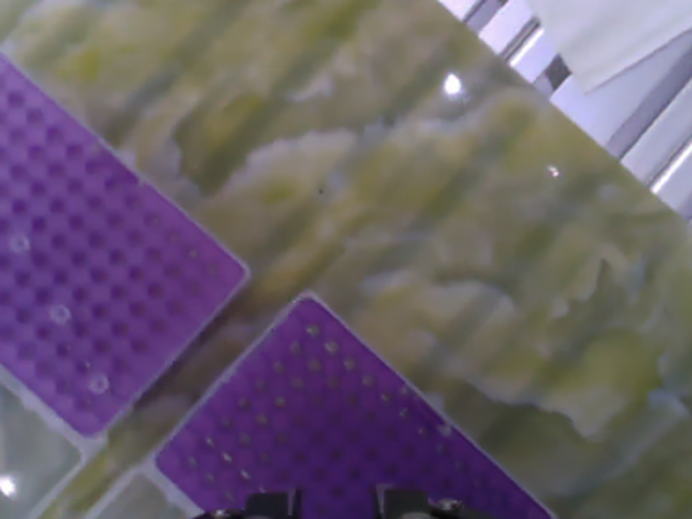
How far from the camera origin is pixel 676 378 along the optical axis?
0.340 metres

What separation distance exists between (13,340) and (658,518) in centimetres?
25.8

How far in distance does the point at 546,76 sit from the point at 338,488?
0.620 ft

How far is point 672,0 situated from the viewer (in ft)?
1.154

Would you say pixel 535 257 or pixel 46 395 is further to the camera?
pixel 535 257

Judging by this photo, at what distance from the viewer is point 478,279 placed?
0.339 m

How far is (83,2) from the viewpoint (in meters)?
0.338

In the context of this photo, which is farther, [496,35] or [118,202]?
[496,35]

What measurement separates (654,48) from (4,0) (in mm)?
267

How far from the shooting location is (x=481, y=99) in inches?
13.55

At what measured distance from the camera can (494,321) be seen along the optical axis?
338 millimetres

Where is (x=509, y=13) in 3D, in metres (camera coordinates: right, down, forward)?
(0.068, -0.103, 0.349)

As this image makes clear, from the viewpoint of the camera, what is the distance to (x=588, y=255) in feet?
1.121

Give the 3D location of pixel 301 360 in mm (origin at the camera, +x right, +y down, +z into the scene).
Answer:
(-15, 35, 289)

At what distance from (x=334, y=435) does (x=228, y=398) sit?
0.039 m

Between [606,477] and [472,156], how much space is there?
14.2 centimetres

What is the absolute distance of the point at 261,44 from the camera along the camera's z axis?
341 millimetres

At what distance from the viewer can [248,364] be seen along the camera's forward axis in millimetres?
286

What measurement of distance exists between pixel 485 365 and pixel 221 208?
0.125 meters

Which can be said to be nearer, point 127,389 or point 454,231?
point 127,389

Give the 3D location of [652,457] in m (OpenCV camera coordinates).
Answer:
(0.125, 0.081, 0.337)
